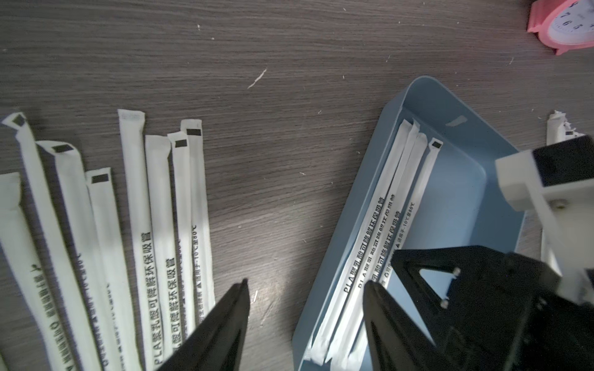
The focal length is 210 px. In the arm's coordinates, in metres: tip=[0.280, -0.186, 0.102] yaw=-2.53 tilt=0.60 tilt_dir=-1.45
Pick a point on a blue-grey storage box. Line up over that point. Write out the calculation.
Blue-grey storage box: pixel (465, 214)
Where the gripper would land: (269, 249)
Offset right in the picture ≈ 0.227 m
Offset up in the picture ≈ 0.019 m
Picture right, in the arm's axes = (cos(yaw), sin(yaw)) = (cos(-2.53), sin(-2.53)) = (-0.819, -0.574)
Picture up, in the arm's axes = (-sin(yaw), cos(yaw)) = (0.574, -0.819)
Move = offset right · picture right + offset up · picture up = 0.227 · (-0.819, -0.574) + 0.019 · (0.574, -0.819) = (-0.175, -0.146) m
Goal = tip + move = (0.280, -0.186) + (-0.175, -0.146) = (0.105, -0.332) m
Distance to move = √((-0.175)² + (-0.146)²) = 0.228 m
Lined up to begin with (within 0.02 m)? 0.228 ≥ 0.02, so no
